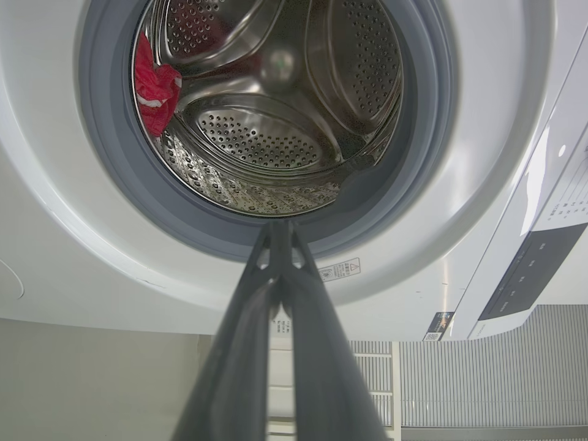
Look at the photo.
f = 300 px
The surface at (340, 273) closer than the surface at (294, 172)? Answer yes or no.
yes

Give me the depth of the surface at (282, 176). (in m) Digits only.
0.765

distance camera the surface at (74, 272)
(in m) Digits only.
0.376

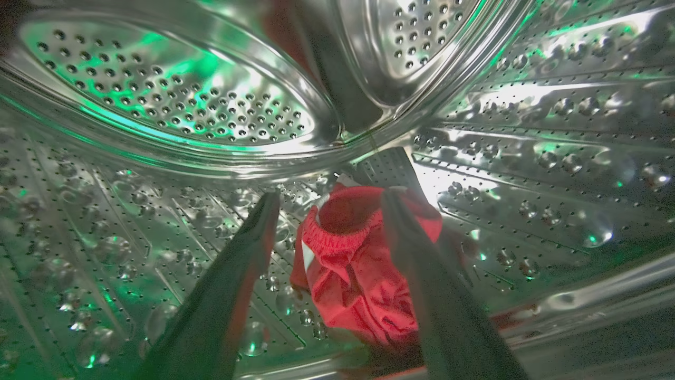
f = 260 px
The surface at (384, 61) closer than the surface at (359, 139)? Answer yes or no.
yes

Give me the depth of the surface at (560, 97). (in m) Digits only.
0.233

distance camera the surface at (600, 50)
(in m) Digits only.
0.212

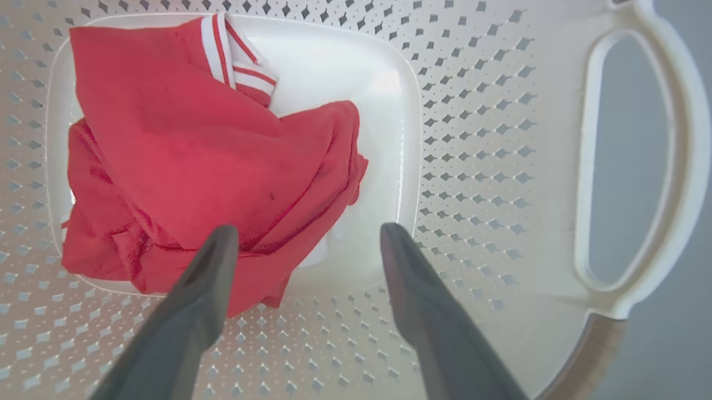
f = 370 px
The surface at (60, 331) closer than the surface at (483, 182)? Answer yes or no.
yes

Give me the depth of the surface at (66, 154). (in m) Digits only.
0.220

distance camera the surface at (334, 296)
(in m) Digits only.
0.277

